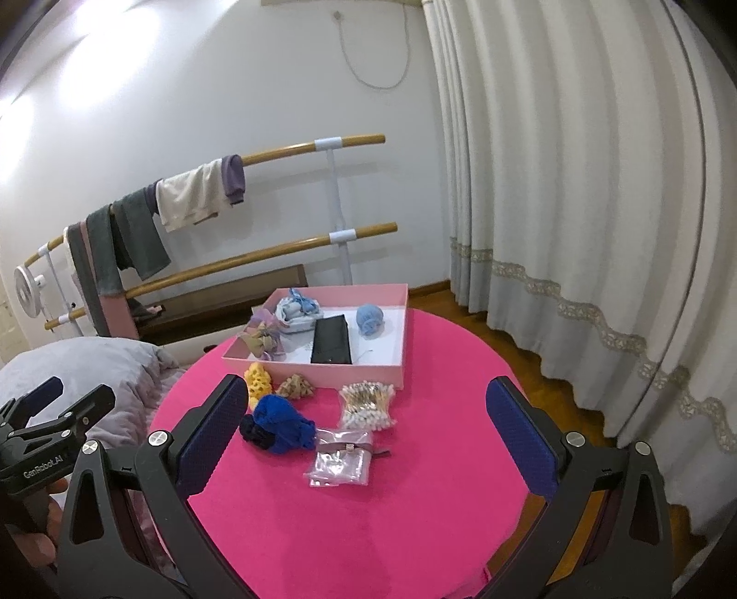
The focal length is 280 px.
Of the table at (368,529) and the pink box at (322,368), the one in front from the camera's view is the table.
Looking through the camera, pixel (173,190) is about 3.4 ft away.
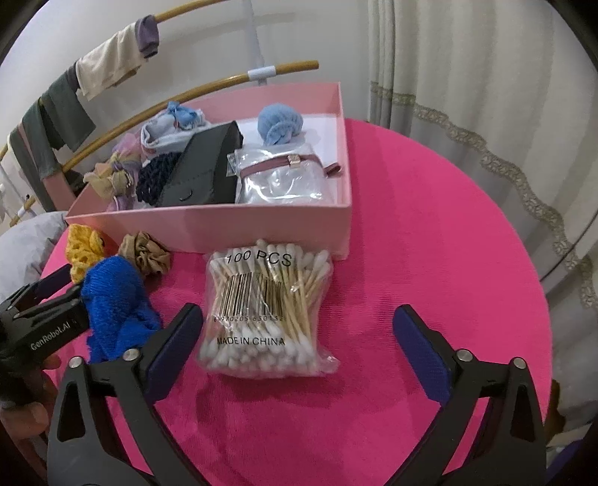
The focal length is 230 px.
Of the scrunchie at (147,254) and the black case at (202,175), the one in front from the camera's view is the scrunchie.
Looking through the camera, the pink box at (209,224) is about 0.4 ft away.
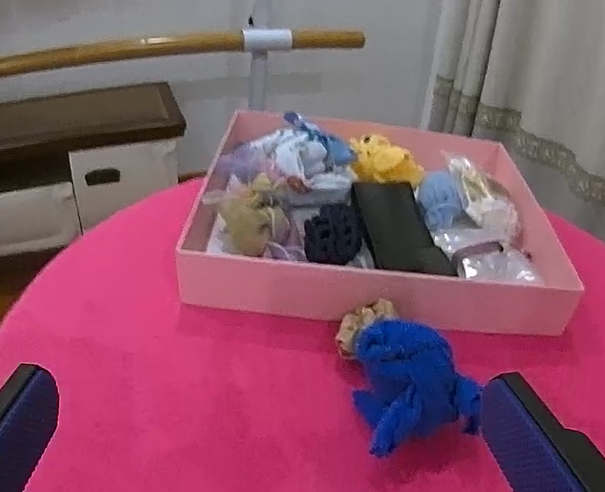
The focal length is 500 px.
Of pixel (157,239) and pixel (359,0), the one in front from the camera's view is pixel (157,239).
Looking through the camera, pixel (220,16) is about 4.3 ft away.
